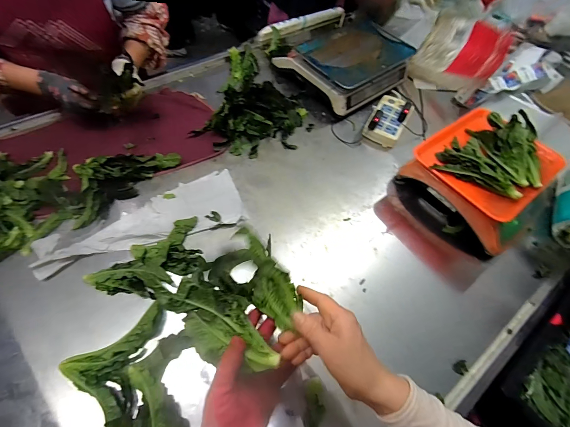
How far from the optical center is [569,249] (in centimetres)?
66.7

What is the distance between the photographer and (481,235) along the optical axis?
63.4cm

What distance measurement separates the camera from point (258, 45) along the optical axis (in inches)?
39.19

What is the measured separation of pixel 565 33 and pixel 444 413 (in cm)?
128.0

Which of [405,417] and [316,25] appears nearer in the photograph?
[405,417]

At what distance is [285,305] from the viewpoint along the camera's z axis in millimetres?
363

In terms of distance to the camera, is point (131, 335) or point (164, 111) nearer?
point (131, 335)

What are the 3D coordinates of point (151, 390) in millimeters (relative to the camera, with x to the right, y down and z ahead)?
(-211, 280, 460)

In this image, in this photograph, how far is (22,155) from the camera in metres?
0.675

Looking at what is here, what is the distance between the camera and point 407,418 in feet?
0.982

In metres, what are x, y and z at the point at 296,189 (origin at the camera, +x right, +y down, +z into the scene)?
(0.029, -0.059, 0.709)

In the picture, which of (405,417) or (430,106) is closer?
(405,417)

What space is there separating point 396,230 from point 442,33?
706 millimetres

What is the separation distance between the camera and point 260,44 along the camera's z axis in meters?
0.990

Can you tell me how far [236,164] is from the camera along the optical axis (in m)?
0.734

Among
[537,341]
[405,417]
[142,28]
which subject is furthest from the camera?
[142,28]

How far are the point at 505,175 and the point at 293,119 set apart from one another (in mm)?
512

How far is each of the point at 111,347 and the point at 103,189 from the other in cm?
32.2

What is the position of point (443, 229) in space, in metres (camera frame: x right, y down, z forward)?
(0.374, 0.039, 0.684)

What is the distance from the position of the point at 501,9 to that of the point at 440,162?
37.77 inches

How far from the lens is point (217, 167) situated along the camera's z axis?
728 millimetres

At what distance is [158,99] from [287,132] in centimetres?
37.7

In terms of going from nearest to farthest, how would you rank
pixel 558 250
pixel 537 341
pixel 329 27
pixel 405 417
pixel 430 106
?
pixel 405 417 → pixel 537 341 → pixel 558 250 → pixel 430 106 → pixel 329 27
